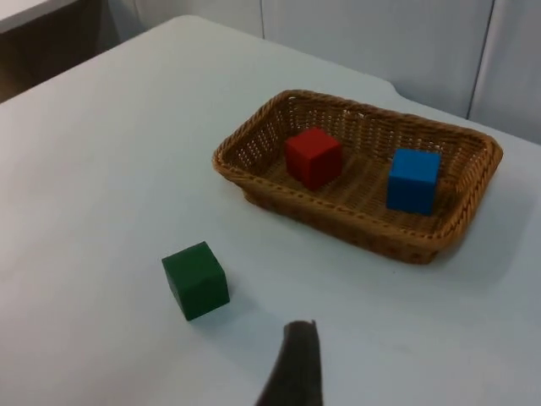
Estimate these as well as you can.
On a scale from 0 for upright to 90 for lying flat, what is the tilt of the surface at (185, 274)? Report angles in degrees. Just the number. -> 90
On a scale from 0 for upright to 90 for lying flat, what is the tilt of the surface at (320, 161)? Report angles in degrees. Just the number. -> 2
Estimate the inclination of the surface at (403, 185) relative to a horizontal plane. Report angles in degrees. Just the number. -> 89
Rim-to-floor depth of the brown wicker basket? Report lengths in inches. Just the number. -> 2.2
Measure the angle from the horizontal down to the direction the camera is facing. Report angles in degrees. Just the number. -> 43
